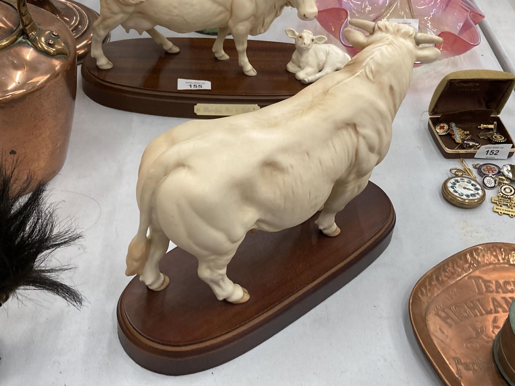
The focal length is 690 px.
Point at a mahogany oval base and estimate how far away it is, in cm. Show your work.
Position in the image: (267, 279)
Edge pixels: (124, 349), (394, 219)
Size in the image = √((394 − 124)² + (349 − 219)²) = 300 px
True size ≈ 24.6 cm
Distance from the camera = focal length × true size / size in the image = 690 × 24.6 / 300 = 56.6 cm
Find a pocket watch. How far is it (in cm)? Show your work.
Position in the image: (463, 188)
Edge pixels: (451, 169), (475, 207)
Size in the image = √((475 − 451)² + (207 − 169)²) = 45 px
True size ≈ 4.6 cm
Distance from the camera = focal length × true size / size in the image = 690 × 4.6 / 45 = 70.5 cm
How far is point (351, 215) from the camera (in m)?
0.631
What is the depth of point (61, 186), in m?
0.704
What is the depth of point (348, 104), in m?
0.502
